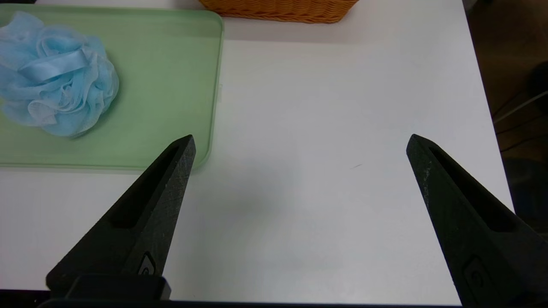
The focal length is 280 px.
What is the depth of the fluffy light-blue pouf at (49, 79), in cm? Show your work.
Physical size ≈ 12.4 cm
Edge pixels: (30, 126), (72, 27)
Apparent size = √((72 - 30)² + (126 - 27)²) = 108 px
Depth = focal length × physical size / apparent size = 280 × 12.4 / 108 = 32.1 cm
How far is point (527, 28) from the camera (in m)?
1.429
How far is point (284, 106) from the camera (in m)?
0.402
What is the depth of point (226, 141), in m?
0.382
